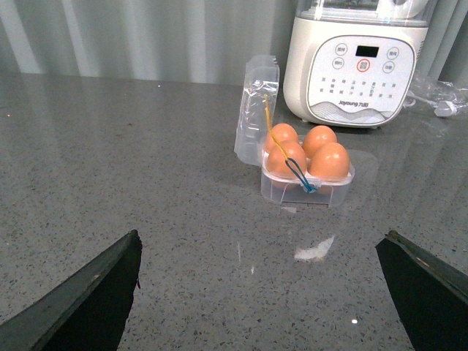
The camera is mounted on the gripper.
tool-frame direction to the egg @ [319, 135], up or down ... down
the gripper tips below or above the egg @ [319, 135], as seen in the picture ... below
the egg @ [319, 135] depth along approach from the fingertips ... 24 centimeters
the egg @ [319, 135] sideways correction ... right: 9 centimeters
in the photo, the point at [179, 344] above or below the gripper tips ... below
